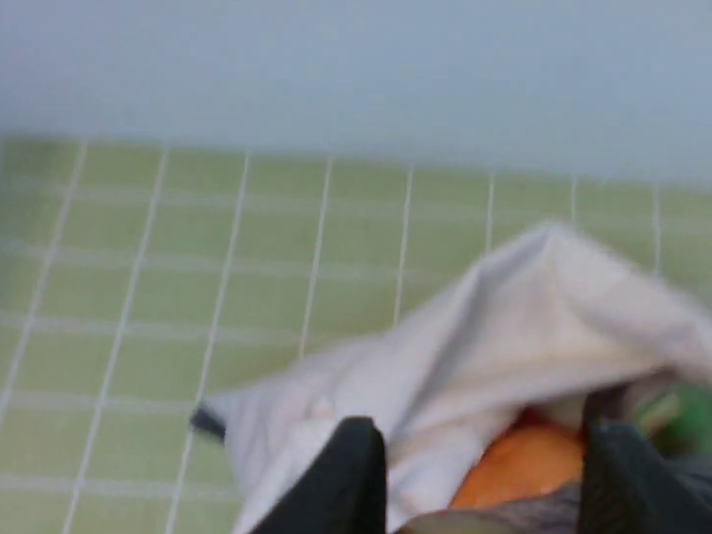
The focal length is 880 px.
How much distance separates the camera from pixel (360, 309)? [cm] 49.2
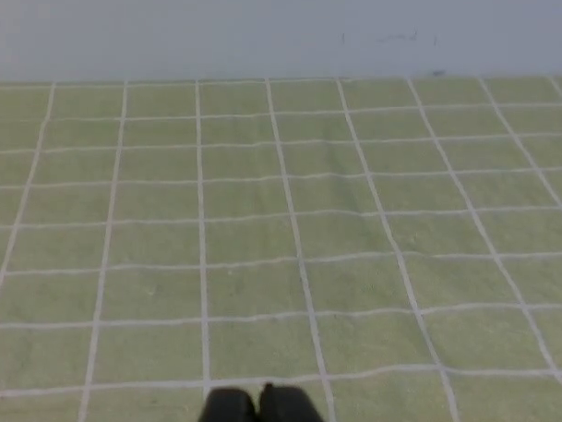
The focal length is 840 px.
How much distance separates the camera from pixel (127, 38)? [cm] 57.7
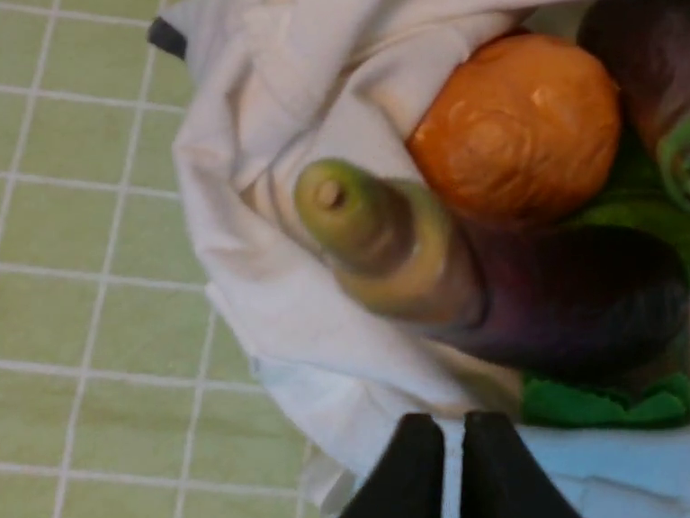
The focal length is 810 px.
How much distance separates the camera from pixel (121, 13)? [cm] 42.1
